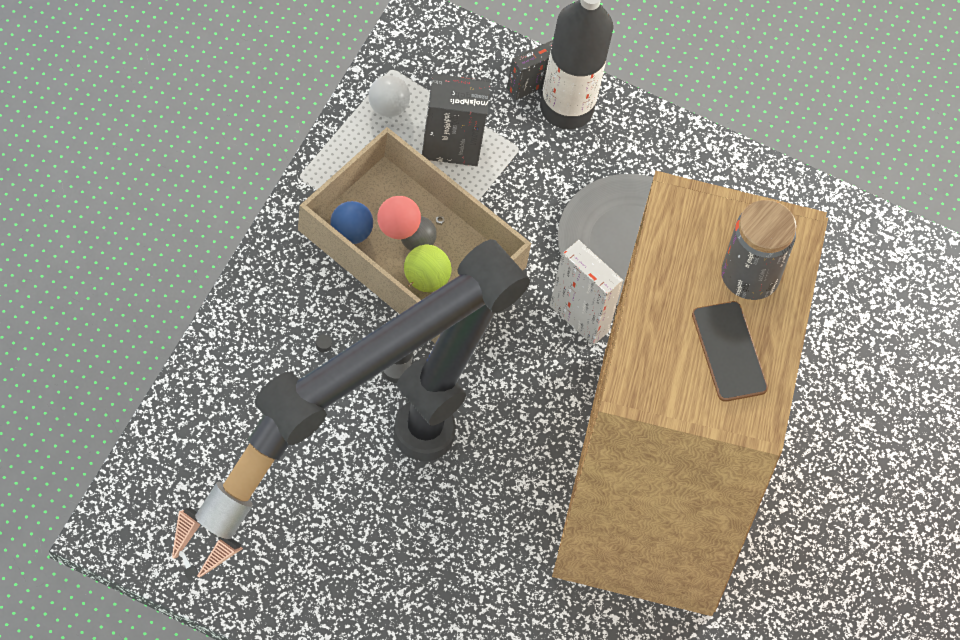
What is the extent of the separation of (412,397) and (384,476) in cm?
16.8

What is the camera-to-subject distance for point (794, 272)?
4058 millimetres

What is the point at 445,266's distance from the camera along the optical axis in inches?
179.57

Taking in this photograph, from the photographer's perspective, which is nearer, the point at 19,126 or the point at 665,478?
the point at 665,478

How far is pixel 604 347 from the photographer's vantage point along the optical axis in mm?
4595

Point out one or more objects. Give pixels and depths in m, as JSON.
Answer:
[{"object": "box", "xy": [455, 119], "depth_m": 4.614}, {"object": "jar", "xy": [759, 250], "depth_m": 3.918}]

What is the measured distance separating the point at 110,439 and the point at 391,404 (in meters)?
1.077

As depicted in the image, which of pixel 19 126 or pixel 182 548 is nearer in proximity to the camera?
pixel 182 548

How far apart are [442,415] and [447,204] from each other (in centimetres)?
45.1

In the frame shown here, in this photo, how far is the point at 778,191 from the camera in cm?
476.0

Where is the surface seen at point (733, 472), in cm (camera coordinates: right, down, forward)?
(33.9, 20.4, 399.1)

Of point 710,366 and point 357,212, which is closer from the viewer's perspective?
point 710,366

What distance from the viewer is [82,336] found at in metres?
5.536

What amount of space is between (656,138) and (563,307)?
37.1 cm

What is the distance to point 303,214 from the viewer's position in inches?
180.69

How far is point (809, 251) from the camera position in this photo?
4077 millimetres

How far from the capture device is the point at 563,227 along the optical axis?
184.00 inches

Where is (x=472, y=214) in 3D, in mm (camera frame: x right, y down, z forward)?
(-12, -164, 4641)
